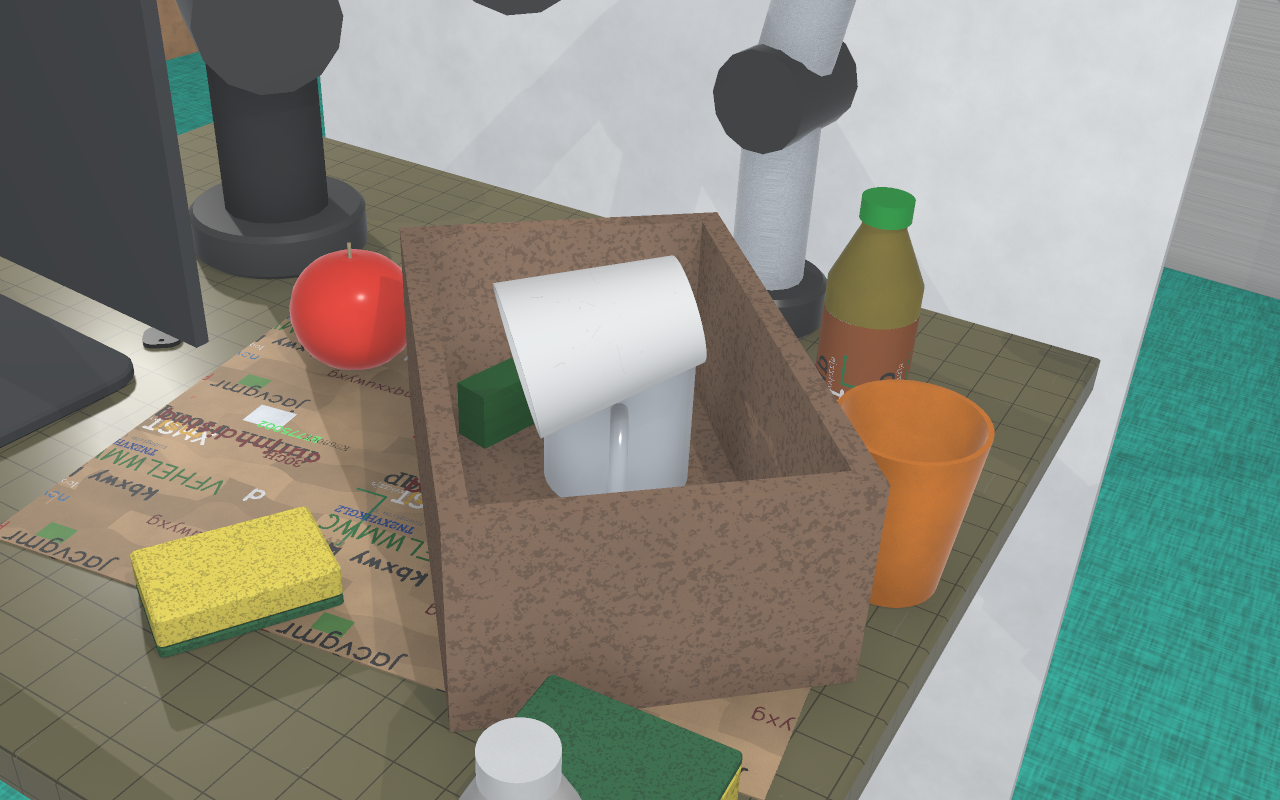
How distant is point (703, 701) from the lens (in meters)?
0.63

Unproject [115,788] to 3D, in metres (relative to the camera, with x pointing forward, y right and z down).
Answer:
(0.568, -0.230, 0.171)

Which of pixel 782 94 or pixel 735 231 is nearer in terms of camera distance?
pixel 782 94

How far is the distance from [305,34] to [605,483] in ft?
1.34

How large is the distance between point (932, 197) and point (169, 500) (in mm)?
658

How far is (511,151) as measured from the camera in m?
1.29

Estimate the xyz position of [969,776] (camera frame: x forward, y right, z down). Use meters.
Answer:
(1.349, 0.344, 0.393)

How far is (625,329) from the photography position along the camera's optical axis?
63.9 centimetres

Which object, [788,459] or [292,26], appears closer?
[788,459]

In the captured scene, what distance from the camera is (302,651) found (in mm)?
645

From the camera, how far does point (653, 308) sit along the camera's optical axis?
643 mm

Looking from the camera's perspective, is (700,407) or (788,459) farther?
(700,407)

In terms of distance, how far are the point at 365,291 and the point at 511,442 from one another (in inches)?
5.43

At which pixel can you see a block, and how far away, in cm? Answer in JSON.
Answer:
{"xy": [492, 405], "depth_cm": 78.4}

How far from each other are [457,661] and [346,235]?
50.4 cm

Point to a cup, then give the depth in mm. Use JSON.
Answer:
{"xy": [919, 486], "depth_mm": 635}

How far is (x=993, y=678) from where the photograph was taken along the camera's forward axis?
1.28m

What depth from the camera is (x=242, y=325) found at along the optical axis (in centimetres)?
92.0

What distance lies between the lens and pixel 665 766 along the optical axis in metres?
0.54
